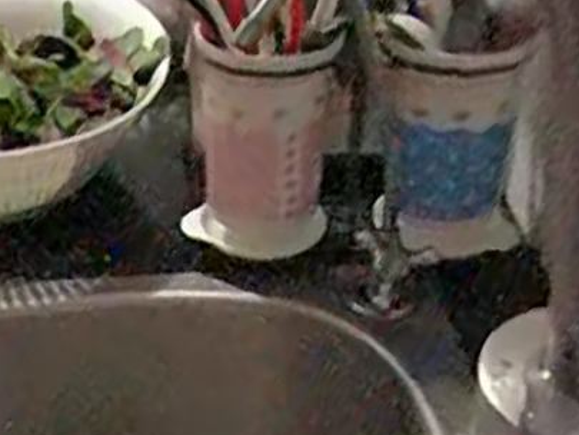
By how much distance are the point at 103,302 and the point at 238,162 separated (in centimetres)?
12.8

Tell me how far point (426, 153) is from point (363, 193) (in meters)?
0.081

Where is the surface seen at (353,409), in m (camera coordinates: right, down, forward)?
(0.039, 0.117, 0.622)

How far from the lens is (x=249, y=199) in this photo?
0.614 metres

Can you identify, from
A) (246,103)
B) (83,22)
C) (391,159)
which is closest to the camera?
(246,103)

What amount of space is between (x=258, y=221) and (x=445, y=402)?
6.05 inches

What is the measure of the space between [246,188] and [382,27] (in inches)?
4.87

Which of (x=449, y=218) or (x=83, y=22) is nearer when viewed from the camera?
(x=449, y=218)

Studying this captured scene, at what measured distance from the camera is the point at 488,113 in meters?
0.588

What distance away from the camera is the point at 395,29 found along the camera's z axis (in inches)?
23.62

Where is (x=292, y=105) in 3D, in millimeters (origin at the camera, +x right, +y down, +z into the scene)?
(1, -63, 583)

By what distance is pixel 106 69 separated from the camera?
0.723m

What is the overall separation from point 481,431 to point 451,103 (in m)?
0.186

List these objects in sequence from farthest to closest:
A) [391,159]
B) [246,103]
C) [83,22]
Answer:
[83,22] → [391,159] → [246,103]

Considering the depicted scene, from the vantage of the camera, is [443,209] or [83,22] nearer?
[443,209]

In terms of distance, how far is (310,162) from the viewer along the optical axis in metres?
0.641

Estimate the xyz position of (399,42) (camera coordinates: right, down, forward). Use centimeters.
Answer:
(6.3, -10.0, 60.0)

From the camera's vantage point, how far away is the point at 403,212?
2.093ft

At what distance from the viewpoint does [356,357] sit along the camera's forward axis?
0.608 m

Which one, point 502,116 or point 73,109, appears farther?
point 73,109

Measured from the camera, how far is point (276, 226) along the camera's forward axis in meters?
0.620

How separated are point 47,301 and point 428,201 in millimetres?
245

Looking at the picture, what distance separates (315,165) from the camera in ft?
2.129
